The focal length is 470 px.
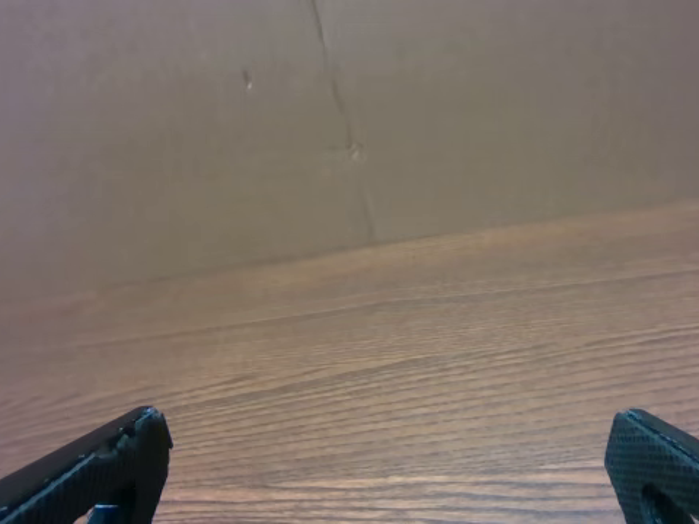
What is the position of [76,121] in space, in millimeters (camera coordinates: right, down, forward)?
(-345, -179, 624)

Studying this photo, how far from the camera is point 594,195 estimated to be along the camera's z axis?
22.41 inches

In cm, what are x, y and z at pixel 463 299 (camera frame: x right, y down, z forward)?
(11.7, 3.8, 47.3)

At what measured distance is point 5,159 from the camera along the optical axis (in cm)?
66.5

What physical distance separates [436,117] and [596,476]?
0.418 meters

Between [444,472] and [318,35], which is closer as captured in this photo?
[444,472]

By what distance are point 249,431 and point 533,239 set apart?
0.383 metres

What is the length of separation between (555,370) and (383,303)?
0.657ft

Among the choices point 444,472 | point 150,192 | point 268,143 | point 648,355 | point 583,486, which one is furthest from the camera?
point 150,192

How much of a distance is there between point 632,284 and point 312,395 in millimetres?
312

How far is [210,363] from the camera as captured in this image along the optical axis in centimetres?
48.4

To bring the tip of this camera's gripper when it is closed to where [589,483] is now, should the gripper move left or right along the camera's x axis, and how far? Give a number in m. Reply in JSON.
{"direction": "right", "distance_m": 0.133}

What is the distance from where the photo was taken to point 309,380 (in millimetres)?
420

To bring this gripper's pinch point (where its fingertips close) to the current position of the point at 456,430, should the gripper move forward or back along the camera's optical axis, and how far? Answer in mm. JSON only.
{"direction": "forward", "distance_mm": 233}

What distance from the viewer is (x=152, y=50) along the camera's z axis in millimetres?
567

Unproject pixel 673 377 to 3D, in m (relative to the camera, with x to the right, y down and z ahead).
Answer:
(0.230, 0.082, 0.315)

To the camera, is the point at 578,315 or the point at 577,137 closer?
the point at 578,315

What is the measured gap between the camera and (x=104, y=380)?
1.662ft

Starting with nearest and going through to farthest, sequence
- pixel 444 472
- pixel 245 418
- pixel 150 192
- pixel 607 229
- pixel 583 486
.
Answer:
pixel 583 486 < pixel 444 472 < pixel 245 418 < pixel 607 229 < pixel 150 192

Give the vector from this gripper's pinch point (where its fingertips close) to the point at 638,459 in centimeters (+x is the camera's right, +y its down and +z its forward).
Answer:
(4.5, 0.1, -1.4)

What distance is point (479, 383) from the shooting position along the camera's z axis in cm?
36.1

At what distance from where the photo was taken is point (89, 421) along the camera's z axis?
0.447 m

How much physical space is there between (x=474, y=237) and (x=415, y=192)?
95mm

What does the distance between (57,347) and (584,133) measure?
0.686 m

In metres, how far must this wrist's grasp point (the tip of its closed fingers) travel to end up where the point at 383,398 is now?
0.292

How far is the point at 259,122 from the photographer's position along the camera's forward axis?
1.937 ft

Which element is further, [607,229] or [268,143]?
[268,143]
